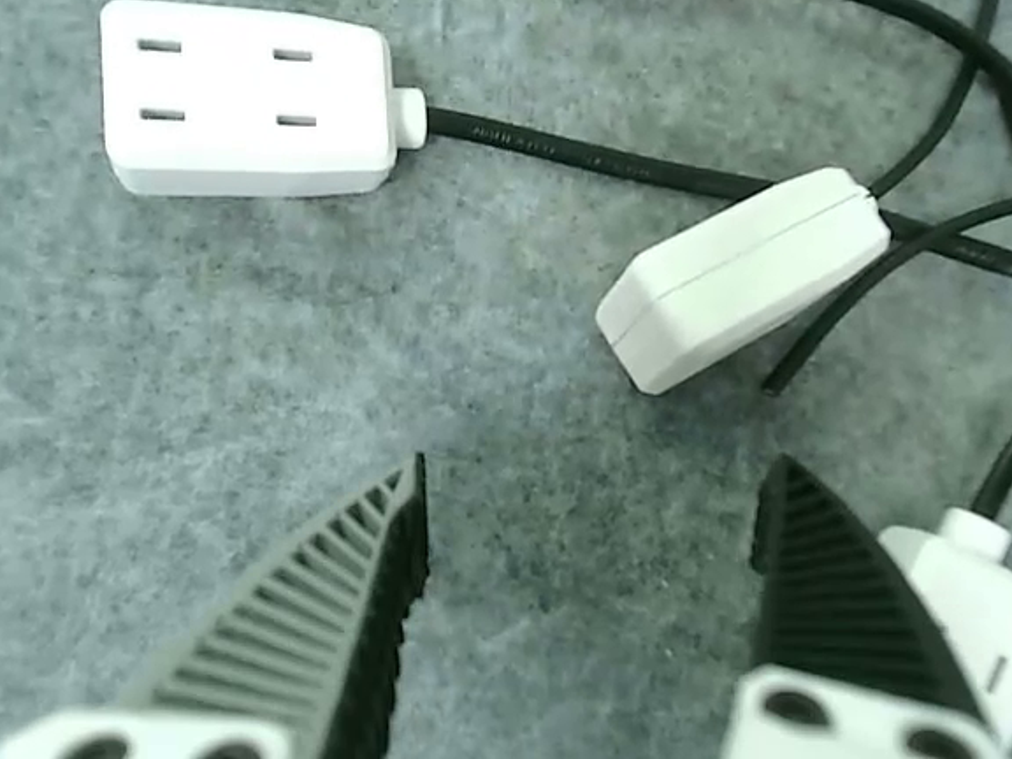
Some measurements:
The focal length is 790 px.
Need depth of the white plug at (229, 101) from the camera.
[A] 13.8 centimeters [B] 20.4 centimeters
A
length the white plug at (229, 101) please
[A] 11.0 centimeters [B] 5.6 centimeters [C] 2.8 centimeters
B
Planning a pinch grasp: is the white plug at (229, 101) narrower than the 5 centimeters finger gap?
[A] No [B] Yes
B
